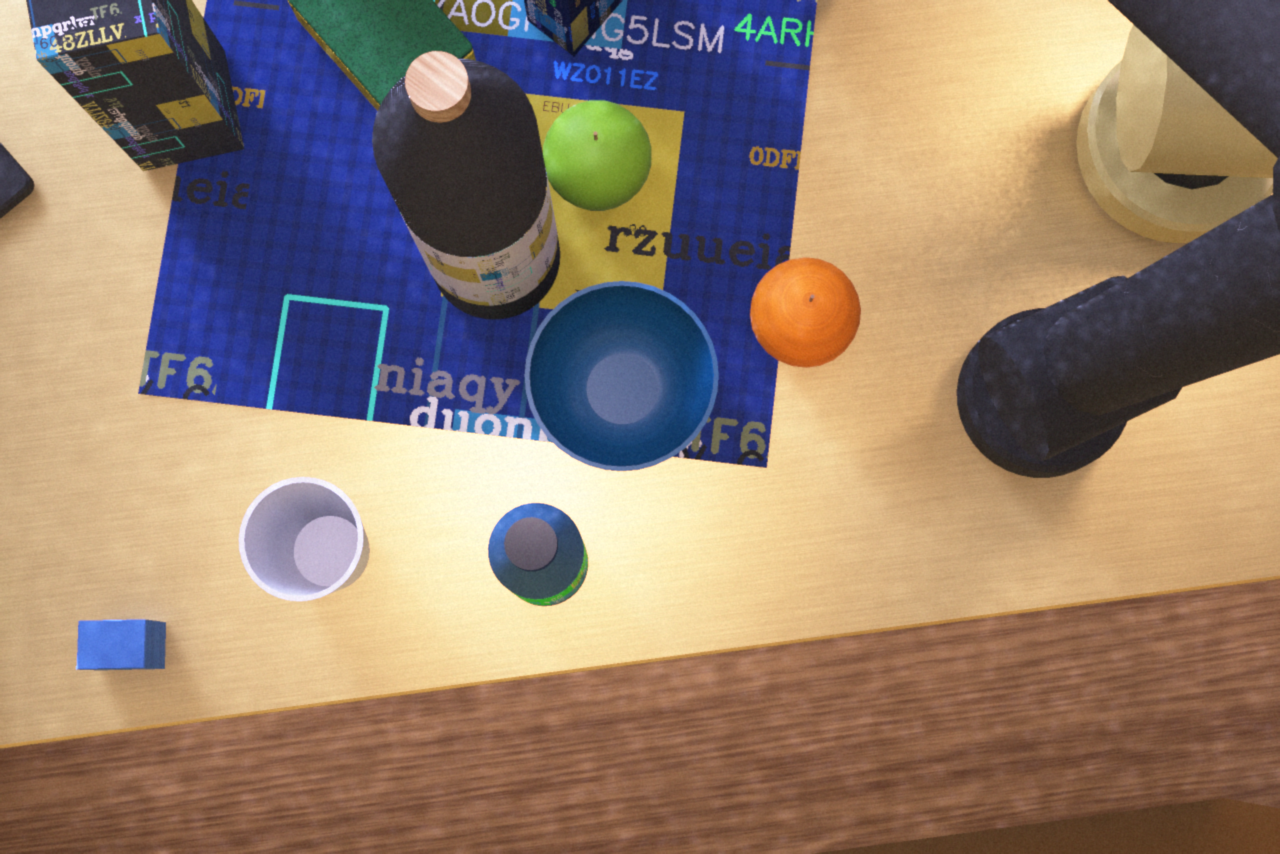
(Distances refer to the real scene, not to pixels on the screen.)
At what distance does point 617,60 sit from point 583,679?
0.81 metres

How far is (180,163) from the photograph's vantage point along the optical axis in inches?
42.32

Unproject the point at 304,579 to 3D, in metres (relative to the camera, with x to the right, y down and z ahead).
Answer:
(-0.217, 0.099, 1.021)

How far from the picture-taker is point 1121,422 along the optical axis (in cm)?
94.2

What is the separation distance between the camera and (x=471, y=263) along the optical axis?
917mm

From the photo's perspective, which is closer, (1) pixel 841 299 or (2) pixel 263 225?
(1) pixel 841 299

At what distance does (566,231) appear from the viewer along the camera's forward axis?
42.01 inches

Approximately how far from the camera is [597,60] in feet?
3.57

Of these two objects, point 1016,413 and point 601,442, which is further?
point 601,442

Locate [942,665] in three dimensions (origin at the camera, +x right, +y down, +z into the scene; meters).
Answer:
(0.326, 0.257, 1.701)

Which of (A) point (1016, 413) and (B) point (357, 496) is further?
(B) point (357, 496)

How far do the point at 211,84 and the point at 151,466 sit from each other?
0.25 m

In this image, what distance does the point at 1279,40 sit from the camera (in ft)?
1.83

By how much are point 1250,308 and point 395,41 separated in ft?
2.01

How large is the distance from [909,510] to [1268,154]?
0.31 m

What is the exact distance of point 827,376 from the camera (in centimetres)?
105.2

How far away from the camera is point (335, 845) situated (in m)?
1.67

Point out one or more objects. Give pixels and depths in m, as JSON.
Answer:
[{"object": "block", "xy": [121, 644], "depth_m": 0.981}, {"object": "bottle", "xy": [470, 183], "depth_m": 0.810}]
